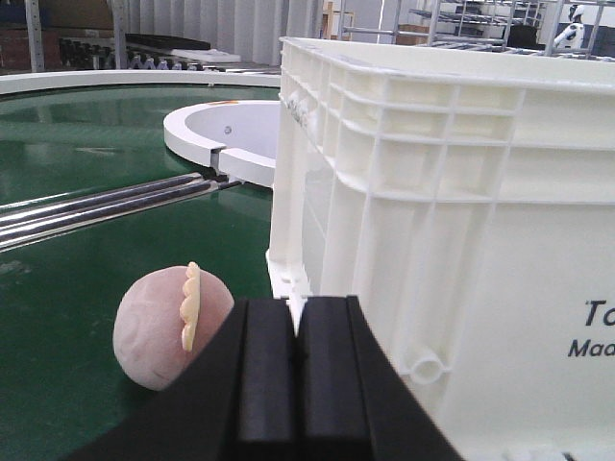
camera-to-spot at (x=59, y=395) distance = 31.0 cm
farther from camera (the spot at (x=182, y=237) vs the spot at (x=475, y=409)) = The spot at (x=182, y=237)
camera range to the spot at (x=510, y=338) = 23.2 cm
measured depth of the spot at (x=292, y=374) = 8.6 cm
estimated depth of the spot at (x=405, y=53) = 45.4 cm
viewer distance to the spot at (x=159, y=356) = 27.9 cm
